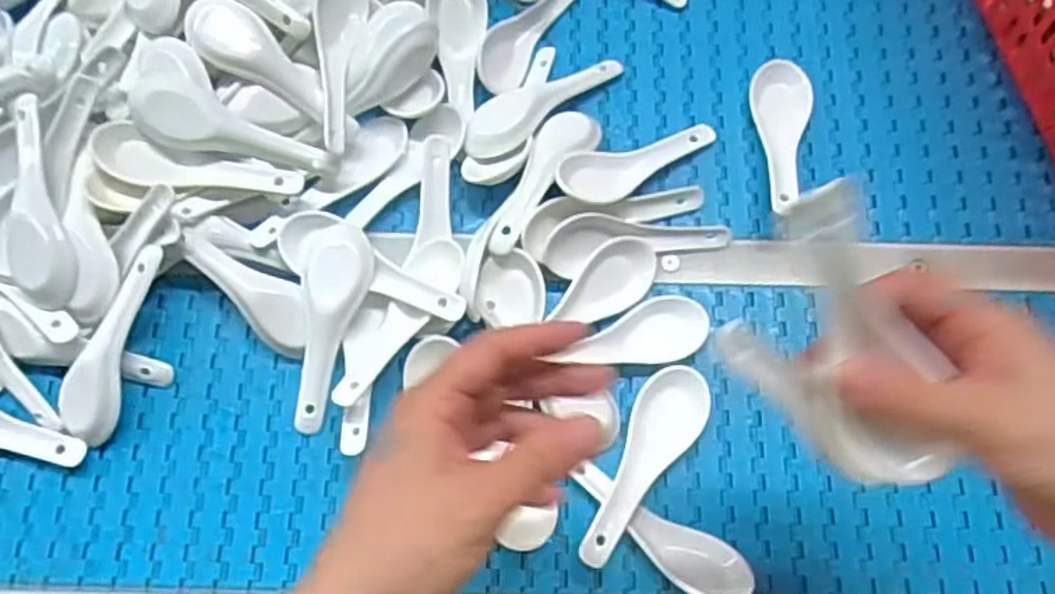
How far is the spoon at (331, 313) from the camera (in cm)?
49.0
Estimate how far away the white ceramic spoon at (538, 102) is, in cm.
54.9
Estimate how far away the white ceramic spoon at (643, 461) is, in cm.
47.0
